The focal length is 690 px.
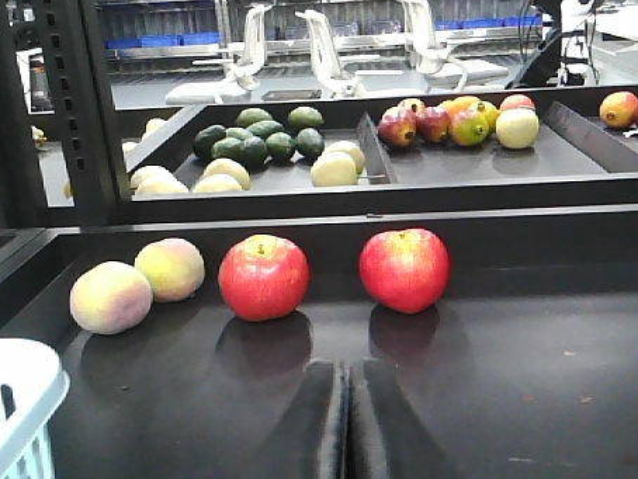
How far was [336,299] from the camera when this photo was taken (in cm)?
81.0

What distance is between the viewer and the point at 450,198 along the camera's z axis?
940 millimetres

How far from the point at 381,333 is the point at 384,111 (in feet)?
3.13

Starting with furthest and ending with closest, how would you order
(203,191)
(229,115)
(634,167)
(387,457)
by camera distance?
(229,115)
(634,167)
(203,191)
(387,457)

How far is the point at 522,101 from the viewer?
4.823ft

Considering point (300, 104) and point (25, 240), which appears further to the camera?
point (300, 104)

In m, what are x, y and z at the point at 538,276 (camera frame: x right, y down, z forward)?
(0.263, 0.044, 0.828)

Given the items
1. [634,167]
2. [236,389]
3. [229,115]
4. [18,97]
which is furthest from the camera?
[229,115]

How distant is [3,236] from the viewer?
89.9 centimetres

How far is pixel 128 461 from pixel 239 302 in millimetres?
218

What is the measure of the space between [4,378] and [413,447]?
1.327 feet

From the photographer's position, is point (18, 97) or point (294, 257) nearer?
point (294, 257)

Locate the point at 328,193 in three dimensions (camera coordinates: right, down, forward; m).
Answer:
(0.012, -0.063, 0.949)

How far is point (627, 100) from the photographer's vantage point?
1404 mm

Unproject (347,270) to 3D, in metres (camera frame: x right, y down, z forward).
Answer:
(0.036, 0.039, 0.868)

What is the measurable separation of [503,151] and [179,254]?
78.0 cm

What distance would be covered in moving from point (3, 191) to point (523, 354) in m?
0.67

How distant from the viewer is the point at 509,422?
569 millimetres

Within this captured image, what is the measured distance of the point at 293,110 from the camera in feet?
5.28

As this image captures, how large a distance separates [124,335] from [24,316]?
0.368ft

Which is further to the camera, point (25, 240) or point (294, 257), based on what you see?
point (25, 240)

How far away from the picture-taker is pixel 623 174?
3.034ft

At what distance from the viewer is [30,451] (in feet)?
1.30
